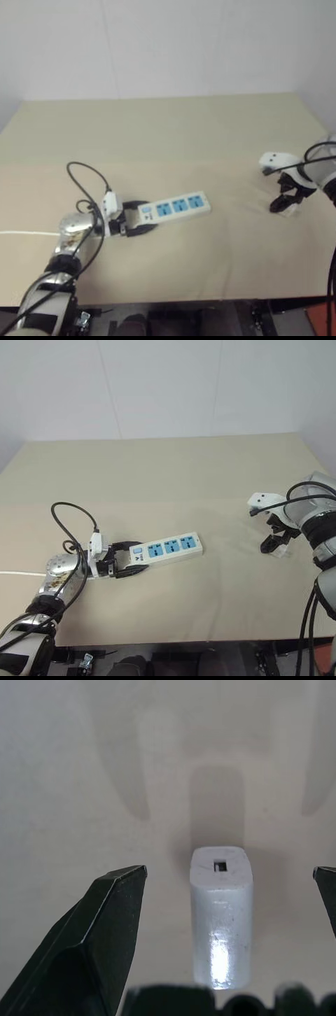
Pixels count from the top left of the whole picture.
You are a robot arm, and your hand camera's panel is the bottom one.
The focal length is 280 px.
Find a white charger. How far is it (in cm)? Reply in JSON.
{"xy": [221, 914], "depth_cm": 9.9}
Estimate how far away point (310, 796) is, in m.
0.125
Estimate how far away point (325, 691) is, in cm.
10.8
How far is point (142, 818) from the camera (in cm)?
12.8
